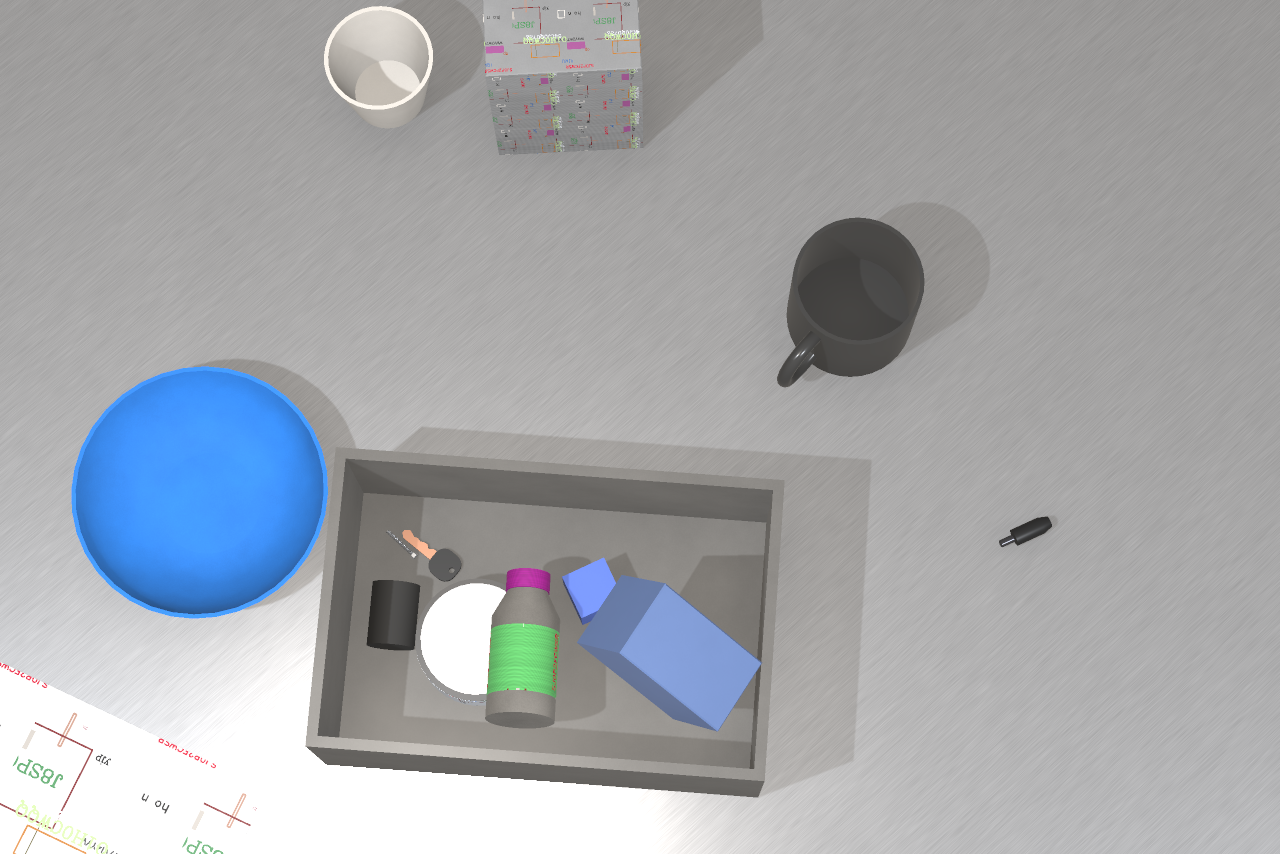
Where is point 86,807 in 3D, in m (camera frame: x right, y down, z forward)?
(-0.383, 0.263, 1.938)

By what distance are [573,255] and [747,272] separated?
0.13 meters

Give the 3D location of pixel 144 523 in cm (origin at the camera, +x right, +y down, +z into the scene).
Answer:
(-34.9, 6.8, 197.6)

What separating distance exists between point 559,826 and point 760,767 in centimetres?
18.3

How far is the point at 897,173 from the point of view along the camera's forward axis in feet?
6.67

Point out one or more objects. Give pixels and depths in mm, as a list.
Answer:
- block (669, 652): 1803 mm
- cube (589, 588): 1934 mm

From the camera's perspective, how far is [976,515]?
1.98 m

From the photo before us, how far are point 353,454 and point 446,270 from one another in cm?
20.7

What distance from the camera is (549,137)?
200.5 cm

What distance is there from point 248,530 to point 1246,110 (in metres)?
0.78

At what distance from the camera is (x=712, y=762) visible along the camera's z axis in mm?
1939

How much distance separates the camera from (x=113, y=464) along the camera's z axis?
6.461 feet

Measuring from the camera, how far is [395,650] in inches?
77.06

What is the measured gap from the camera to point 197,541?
197.4cm

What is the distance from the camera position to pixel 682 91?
6.721 ft
